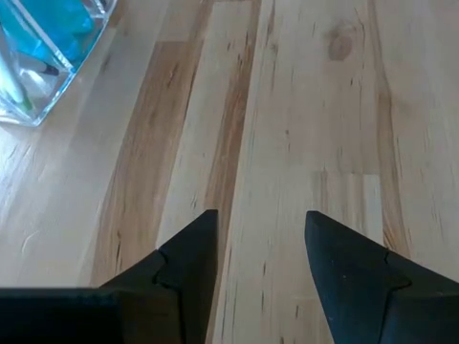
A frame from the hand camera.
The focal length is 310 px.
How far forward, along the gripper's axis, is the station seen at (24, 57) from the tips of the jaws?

17 centimetres

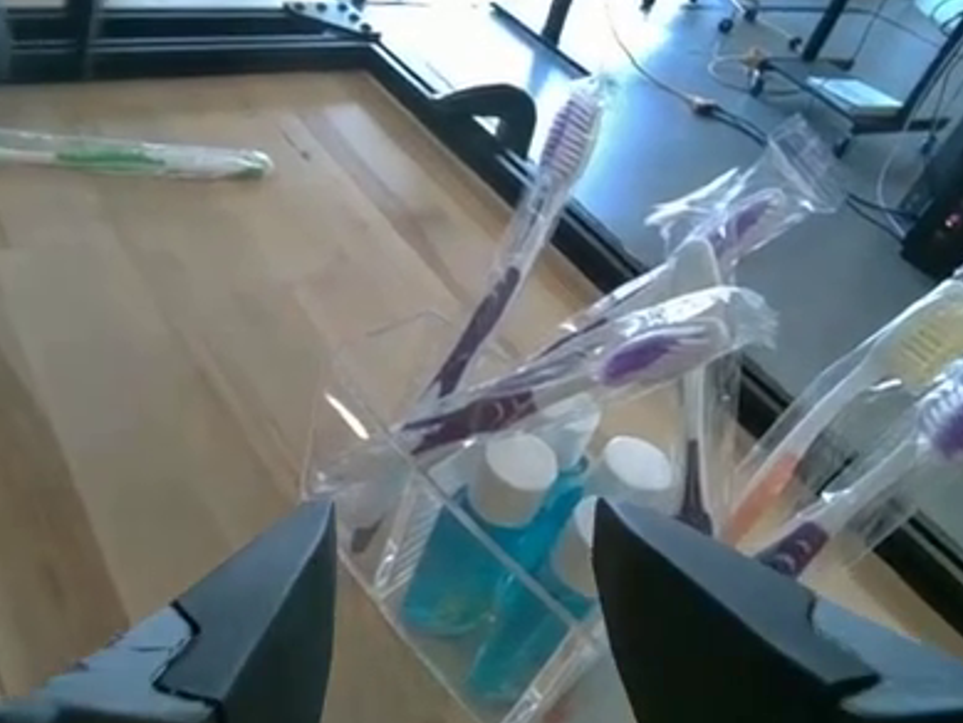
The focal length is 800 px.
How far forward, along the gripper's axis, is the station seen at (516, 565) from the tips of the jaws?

11 centimetres

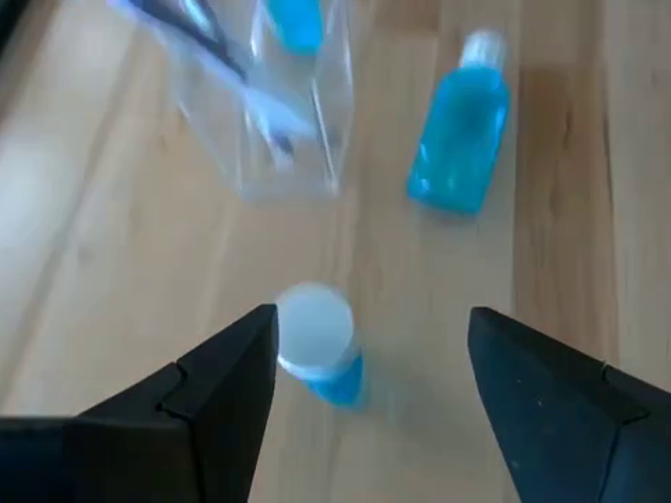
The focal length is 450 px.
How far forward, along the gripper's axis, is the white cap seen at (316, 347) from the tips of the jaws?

1 centimetre

